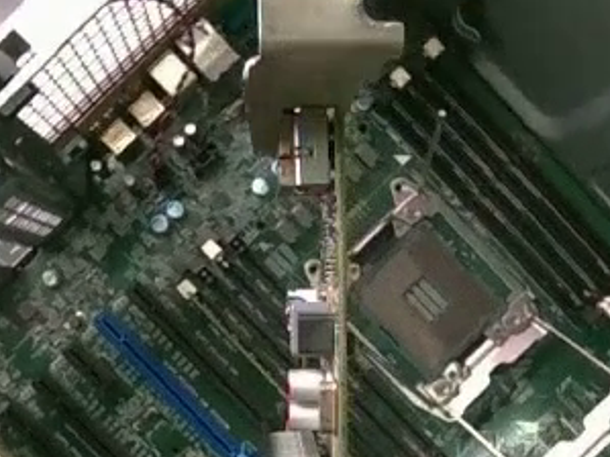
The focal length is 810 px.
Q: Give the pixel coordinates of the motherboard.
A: (117, 294)
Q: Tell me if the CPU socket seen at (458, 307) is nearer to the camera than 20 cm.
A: nope
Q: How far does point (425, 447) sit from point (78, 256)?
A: approx. 18.8 cm
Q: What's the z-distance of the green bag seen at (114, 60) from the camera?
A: not in frame
